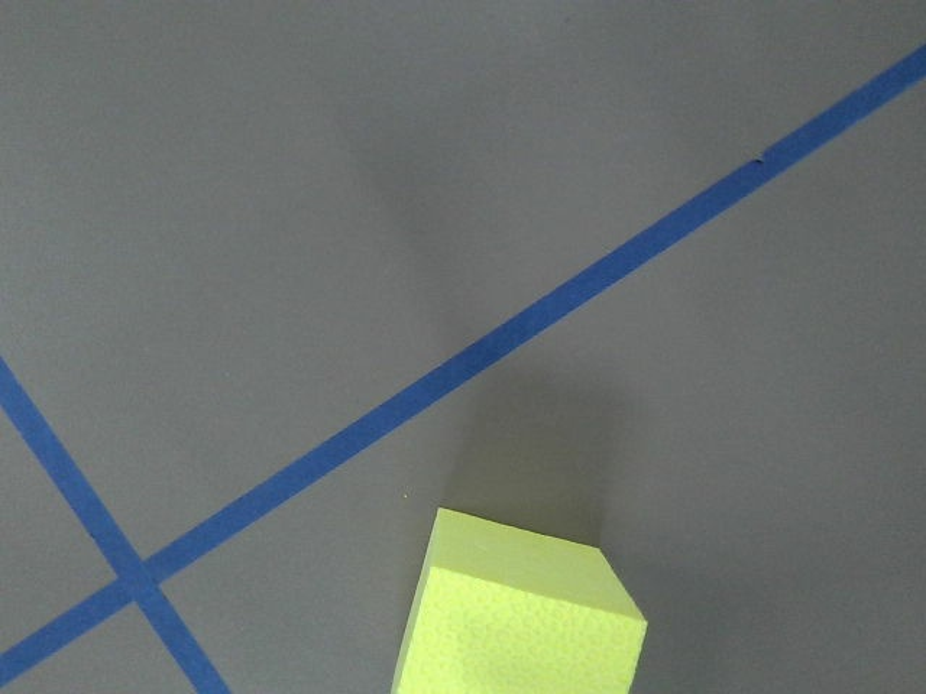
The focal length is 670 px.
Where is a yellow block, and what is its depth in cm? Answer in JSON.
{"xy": [518, 610], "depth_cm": 17.9}
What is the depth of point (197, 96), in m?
0.23
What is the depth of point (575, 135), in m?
0.24
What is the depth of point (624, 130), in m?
0.24
